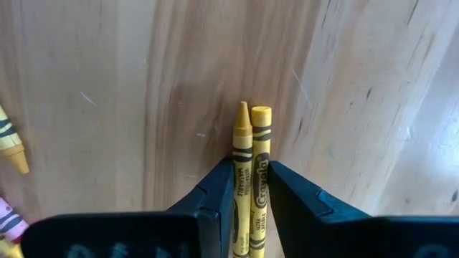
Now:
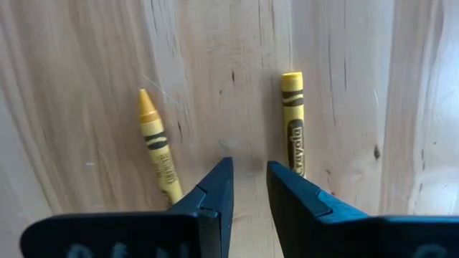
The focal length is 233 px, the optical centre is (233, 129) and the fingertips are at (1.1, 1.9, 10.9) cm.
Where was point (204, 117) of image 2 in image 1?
[326, 122]
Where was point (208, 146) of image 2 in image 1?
[317, 148]
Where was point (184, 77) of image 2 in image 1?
[327, 79]
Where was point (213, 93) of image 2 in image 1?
[344, 102]
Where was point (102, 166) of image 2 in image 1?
[212, 138]
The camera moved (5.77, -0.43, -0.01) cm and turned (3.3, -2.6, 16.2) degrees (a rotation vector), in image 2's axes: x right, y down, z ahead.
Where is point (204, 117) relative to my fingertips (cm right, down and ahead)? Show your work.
In image 1: (326, 122)
Lens distortion: small
With the camera's turn undone = (326, 122) rotated by (-3.3, 2.6, -16.2) degrees = (334, 108)
Disparity in x = 334 - 204 = 130 px
Pixels from centre = 334 - 233 = 101 px
Depth = (focal length * move right - pixels from centre * move ahead) / disparity = (233 * 5.77 - 101 * (-0.01)) / 130 = (1344.41 - (-1.01)) / 130 = 1345.42 / 130 = 10.3 cm
Right of the camera = (x - centre x) * depth / focal length = (204 - 233) * 10.3 / 233 = -1.3 cm
Down from the camera = (y - centre y) * depth / focal length = (117 - 129) * 10.3 / 233 = -0.5 cm
From the fingertips = (right, down, depth) - fingertips = (-1.3, -0.5, 10.3) - (1.1, 1.9, 10.9) = (-2.4, -2.4, -0.6) cm
Between the fingers? no
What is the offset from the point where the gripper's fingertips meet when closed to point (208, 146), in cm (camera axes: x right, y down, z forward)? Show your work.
In image 1: (317, 148)
Lens distortion: small
With the camera's turn undone = (317, 148) rotated by (-3.3, 2.6, -16.2) degrees = (333, 136)
Disparity in x = 333 - 208 = 125 px
Pixels from centre = 333 - 233 = 100 px
Depth = (focal length * move right - pixels from centre * move ahead) / disparity = (233 * 5.77 - 100 * (-0.01)) / 125 = (1344.41 - (-1)) / 125 = 1345.41 / 125 = 10.8 cm
Right of the camera = (x - centre x) * depth / focal length = (208 - 233) * 10.8 / 233 = -1.2 cm
Down from the camera = (y - centre y) * depth / focal length = (146 - 129) * 10.8 / 233 = 0.8 cm
From the fingertips = (right, down, depth) - fingertips = (-1.2, 0.8, 10.8) - (1.1, 1.9, 10.9) = (-2.3, -1.1, -0.1) cm
Between the fingers? maybe
